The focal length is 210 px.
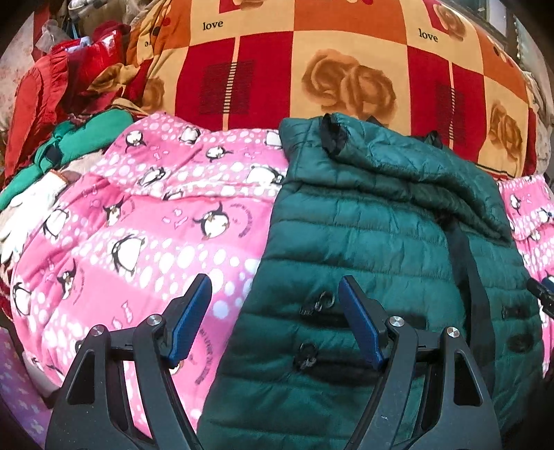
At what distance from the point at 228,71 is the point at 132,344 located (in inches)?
20.03

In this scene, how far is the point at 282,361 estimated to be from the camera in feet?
0.415

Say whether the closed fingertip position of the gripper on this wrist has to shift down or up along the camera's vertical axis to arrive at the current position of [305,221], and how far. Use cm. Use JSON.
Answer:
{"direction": "up", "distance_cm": 4.0}

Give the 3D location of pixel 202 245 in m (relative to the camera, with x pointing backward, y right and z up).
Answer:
(-0.211, -0.075, -0.019)

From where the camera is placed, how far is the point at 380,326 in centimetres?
6.9

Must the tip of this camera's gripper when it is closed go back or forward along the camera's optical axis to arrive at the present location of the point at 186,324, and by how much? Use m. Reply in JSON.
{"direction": "back", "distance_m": 0.055}

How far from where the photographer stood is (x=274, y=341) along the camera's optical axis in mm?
136

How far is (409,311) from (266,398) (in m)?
0.131

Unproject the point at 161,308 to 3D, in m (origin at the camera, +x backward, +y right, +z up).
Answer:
(-0.169, -0.105, -0.076)

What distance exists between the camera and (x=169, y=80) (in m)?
0.386

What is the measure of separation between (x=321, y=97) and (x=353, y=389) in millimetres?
453

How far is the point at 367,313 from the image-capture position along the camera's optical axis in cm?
7.8

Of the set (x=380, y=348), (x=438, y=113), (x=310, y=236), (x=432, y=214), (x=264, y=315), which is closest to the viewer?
(x=380, y=348)

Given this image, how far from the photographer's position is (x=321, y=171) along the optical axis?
0.751 ft

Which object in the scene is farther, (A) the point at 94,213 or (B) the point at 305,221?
(A) the point at 94,213

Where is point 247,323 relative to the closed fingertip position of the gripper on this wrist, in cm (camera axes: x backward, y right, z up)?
(-1.4, -2.0, -3.6)

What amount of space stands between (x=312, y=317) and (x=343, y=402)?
0.070 meters

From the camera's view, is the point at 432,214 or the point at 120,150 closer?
the point at 432,214

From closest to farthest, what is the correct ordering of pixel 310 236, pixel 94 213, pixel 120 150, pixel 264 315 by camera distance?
pixel 264 315 → pixel 310 236 → pixel 94 213 → pixel 120 150

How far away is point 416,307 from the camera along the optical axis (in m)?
0.144

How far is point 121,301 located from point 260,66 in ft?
1.584

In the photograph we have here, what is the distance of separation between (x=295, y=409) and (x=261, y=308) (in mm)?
81

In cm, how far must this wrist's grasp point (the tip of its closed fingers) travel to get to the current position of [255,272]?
6.3

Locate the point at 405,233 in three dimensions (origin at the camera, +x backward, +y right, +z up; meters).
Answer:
(-0.198, 0.141, -0.007)

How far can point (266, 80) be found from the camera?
372mm

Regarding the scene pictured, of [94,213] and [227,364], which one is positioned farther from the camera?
[94,213]

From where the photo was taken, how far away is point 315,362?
12.5 centimetres
